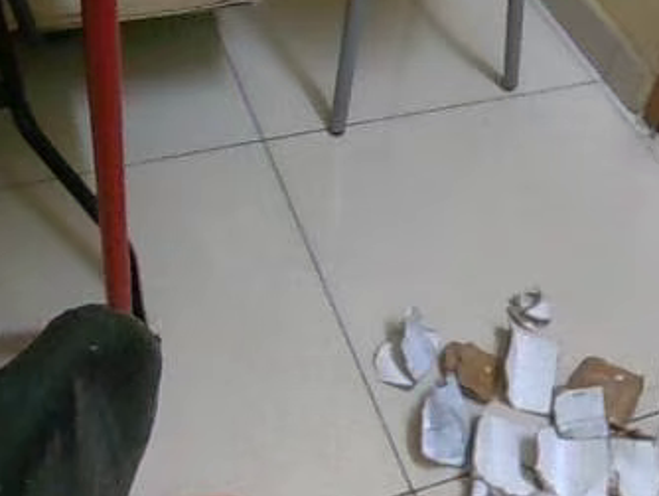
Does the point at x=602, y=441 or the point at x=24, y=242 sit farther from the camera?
The point at x=24, y=242.
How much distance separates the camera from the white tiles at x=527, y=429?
89 centimetres.
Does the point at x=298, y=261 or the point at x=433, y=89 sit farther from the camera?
The point at x=433, y=89.
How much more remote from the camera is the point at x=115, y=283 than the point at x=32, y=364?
57 centimetres.
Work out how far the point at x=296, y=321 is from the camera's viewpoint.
99 centimetres.
